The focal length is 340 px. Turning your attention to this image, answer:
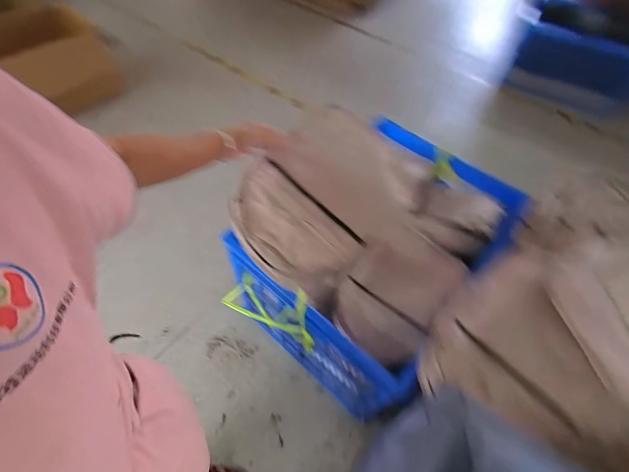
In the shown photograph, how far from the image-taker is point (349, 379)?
1.023 meters

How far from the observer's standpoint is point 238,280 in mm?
1108

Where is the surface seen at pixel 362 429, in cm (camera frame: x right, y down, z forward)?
(15.2, 61.3, 109.6)

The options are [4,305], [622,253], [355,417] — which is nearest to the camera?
[4,305]

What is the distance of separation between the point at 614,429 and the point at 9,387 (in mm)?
859

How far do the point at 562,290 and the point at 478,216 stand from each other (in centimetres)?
42.8

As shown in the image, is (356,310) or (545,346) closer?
(545,346)

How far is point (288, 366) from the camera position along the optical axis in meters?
1.222

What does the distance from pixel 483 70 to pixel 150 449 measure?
9.193 feet

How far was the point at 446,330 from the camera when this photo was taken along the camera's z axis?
764 mm

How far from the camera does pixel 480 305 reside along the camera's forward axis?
72.4cm

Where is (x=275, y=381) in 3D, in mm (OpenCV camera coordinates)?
(-135, 506, 1201)

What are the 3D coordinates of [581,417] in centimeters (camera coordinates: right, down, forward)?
(50.4, 34.2, 65.0)

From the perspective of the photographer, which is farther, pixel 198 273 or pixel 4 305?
pixel 198 273

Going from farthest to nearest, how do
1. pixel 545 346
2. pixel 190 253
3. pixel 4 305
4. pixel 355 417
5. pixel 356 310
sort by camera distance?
1. pixel 190 253
2. pixel 355 417
3. pixel 356 310
4. pixel 545 346
5. pixel 4 305

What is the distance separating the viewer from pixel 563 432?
23.29 inches

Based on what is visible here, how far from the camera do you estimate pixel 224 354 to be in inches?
48.88

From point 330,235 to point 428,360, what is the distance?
0.355 metres

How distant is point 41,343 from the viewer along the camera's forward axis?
0.672ft

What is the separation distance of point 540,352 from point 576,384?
0.248 feet

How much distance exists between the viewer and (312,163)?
714 millimetres

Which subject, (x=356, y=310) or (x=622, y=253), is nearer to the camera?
(x=622, y=253)

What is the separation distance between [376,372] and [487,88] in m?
2.111
